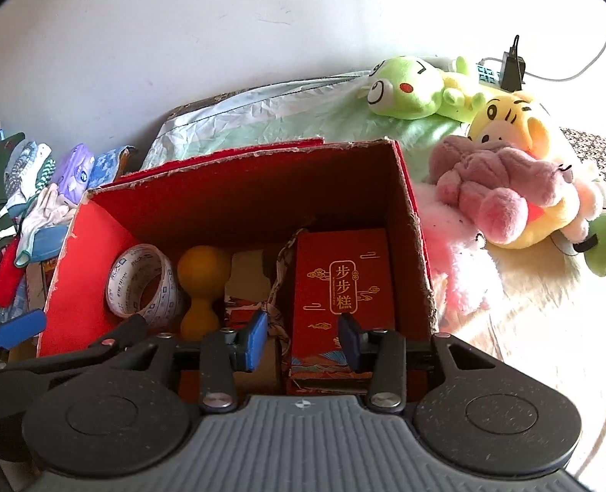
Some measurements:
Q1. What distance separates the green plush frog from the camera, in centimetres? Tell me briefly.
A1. Measured from the camera, the green plush frog is 31.6 centimetres away.

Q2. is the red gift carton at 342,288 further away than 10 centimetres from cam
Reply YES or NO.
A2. YES

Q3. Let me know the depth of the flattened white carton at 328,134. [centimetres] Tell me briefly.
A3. I can't spot any flattened white carton.

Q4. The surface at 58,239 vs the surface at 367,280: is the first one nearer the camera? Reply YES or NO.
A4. NO

